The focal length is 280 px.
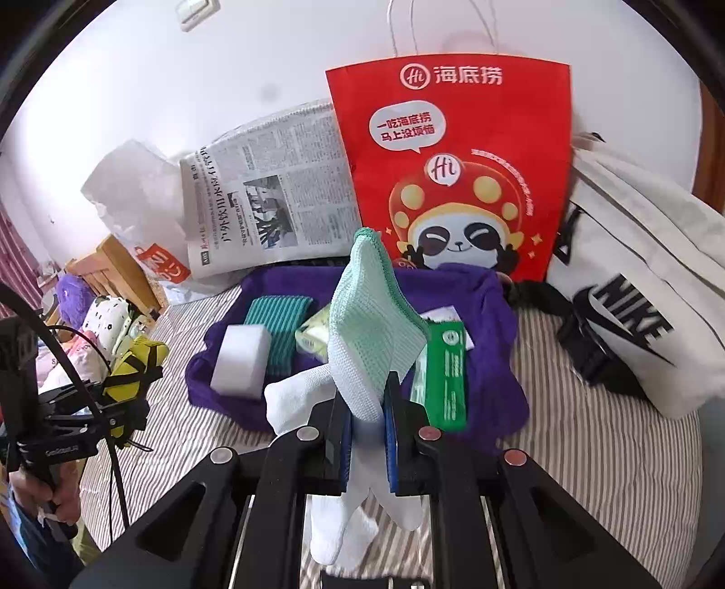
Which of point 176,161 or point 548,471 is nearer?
point 548,471

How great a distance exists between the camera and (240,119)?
0.329 metres

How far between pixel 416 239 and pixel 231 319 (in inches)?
10.35

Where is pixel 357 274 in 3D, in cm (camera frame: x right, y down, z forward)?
(-0.4, -1.3, 10.9)

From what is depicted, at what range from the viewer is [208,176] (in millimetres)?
322

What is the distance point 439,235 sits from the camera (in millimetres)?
298

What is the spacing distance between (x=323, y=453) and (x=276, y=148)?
322 millimetres

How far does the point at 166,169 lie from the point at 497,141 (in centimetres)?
43.9

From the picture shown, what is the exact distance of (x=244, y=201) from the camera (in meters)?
0.340

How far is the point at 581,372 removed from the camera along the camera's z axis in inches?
8.89

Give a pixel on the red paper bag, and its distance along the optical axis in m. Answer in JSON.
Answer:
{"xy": [453, 158], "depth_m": 0.234}

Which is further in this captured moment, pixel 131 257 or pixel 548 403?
pixel 131 257

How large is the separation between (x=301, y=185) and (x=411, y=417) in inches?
11.87

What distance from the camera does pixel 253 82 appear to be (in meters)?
0.280

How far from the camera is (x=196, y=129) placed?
347 millimetres

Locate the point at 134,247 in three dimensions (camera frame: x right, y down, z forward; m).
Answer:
(-0.368, -0.095, 0.316)

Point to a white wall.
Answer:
[253, 59]

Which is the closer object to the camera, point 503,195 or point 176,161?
point 503,195

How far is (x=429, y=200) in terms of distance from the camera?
0.899ft
